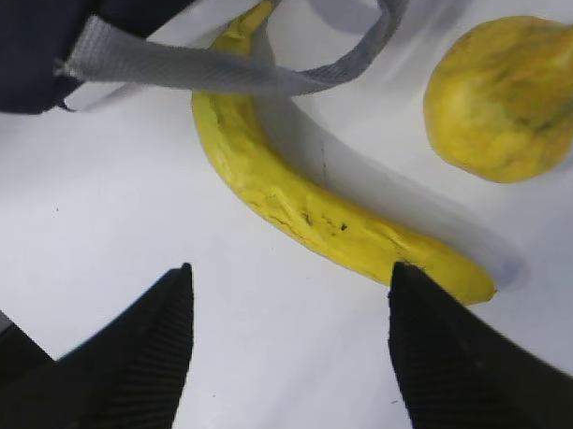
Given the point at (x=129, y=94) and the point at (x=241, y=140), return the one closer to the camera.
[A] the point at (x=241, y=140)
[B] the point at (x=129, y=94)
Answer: A
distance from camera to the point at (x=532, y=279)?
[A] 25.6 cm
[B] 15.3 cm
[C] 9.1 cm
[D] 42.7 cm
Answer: A
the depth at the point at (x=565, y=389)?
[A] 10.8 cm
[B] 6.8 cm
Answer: B
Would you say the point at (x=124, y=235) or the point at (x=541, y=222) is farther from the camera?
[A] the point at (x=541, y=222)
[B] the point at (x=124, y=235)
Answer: B
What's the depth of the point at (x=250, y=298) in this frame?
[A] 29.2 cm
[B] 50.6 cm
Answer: A
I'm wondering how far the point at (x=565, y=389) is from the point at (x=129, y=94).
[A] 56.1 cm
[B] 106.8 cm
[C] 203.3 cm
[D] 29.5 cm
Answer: D
